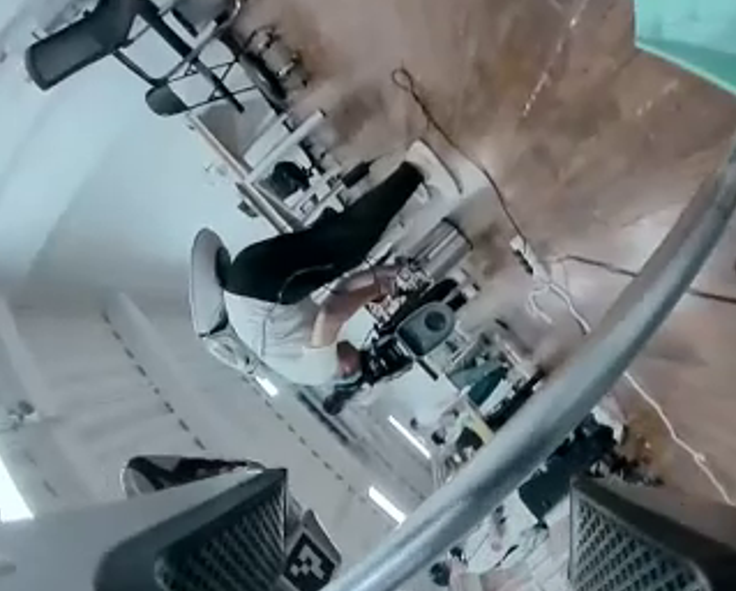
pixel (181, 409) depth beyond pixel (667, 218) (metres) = 2.69
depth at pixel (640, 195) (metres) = 0.51
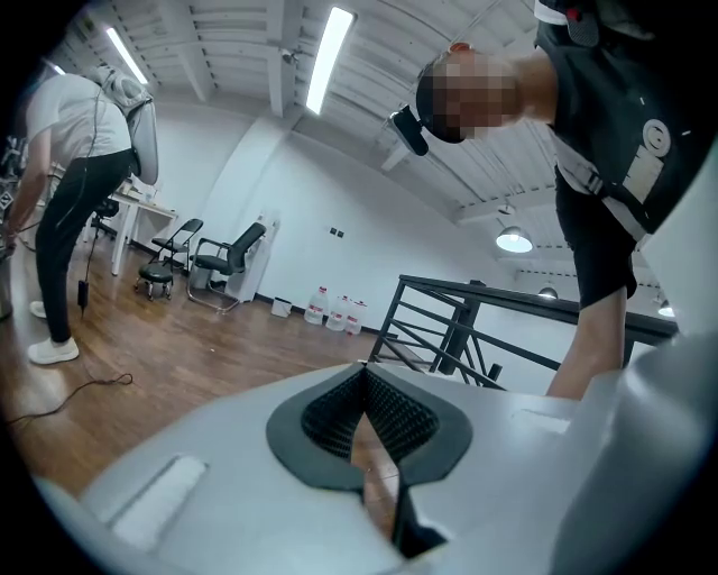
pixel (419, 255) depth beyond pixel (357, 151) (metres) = 0.64
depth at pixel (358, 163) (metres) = 2.37
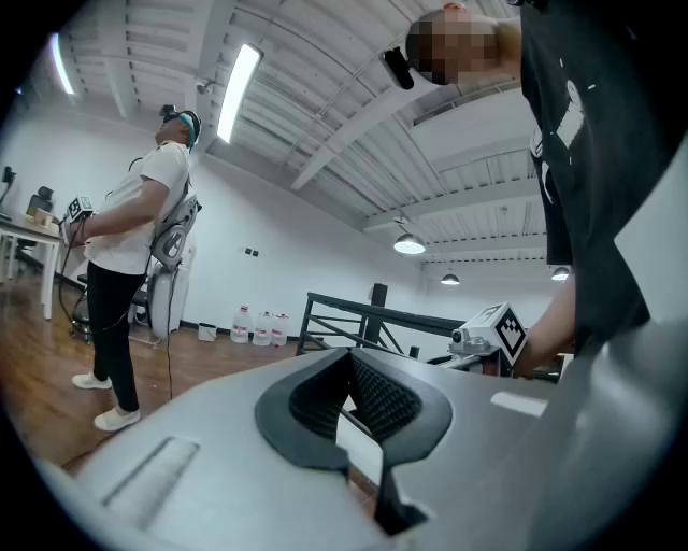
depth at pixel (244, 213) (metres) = 2.21
